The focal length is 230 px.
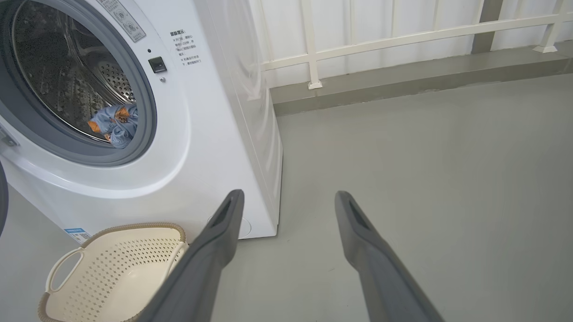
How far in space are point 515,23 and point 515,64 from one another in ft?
0.650

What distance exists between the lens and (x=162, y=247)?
0.521 m

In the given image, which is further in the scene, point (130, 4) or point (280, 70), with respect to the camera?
point (280, 70)

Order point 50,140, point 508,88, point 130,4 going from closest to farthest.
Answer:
point 130,4, point 50,140, point 508,88

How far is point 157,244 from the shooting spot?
51.9 cm

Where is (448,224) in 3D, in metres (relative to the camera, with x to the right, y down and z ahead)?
(0.343, 0.134, 0.477)

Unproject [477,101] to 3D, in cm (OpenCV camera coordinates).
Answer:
(74.9, -23.3, 87.3)

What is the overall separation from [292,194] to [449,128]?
1.911 ft

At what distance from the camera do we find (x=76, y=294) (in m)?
0.462

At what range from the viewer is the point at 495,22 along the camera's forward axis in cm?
95.5

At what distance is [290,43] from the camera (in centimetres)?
107.1

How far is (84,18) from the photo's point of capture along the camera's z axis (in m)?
0.297

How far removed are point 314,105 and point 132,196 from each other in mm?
831

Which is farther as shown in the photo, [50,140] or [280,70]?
[280,70]

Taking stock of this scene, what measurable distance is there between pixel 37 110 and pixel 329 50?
1009mm

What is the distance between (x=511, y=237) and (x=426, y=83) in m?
0.790

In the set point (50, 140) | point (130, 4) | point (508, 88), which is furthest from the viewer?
point (508, 88)

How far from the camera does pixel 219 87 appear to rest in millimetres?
339

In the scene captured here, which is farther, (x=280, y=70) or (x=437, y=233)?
(x=280, y=70)

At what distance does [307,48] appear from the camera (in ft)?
3.524

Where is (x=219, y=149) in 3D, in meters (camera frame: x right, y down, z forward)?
(-0.117, -0.020, 0.400)

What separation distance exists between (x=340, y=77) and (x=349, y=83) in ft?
0.330

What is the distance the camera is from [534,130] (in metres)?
0.658
